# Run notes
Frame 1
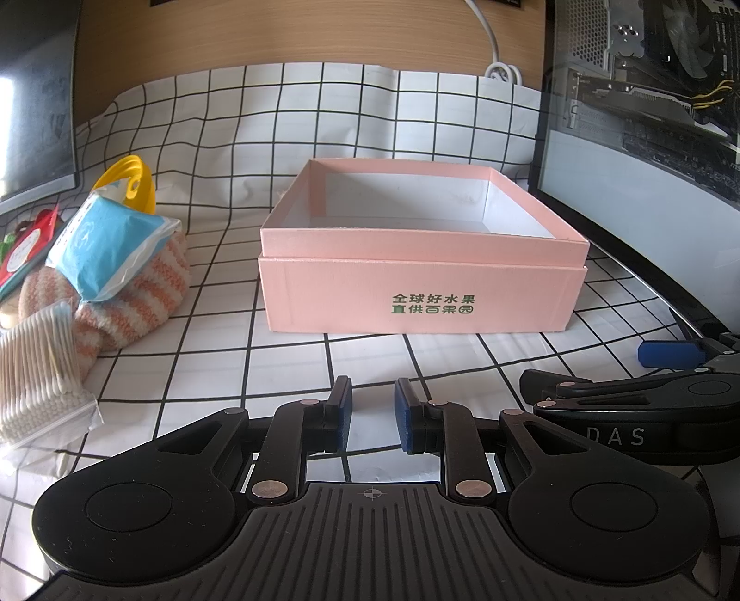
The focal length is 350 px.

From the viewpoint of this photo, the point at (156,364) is 0.18 metres away.
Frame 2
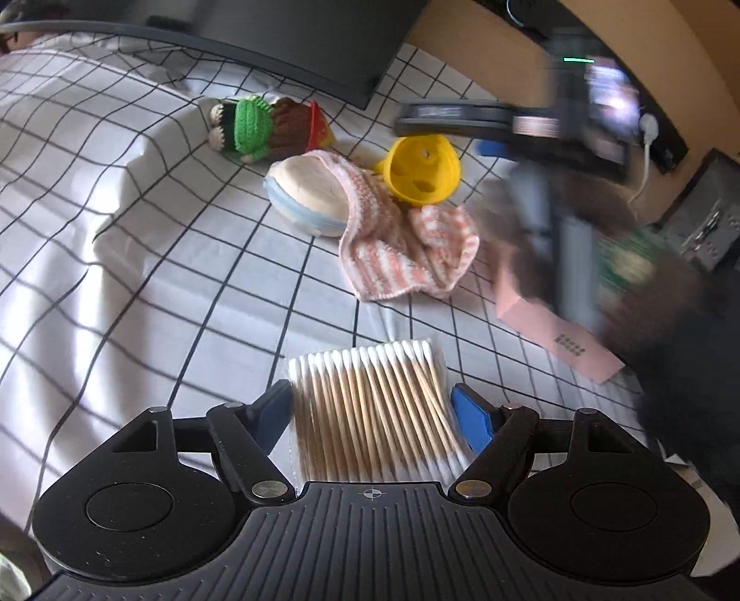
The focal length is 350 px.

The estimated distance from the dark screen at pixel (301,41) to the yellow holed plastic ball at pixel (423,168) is 0.20 metres.
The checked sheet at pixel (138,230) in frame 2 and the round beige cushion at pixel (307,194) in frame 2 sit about 0.13 metres from each other.
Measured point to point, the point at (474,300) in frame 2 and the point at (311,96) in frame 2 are 0.32 metres apart.
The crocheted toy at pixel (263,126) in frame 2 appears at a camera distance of 0.28 metres.
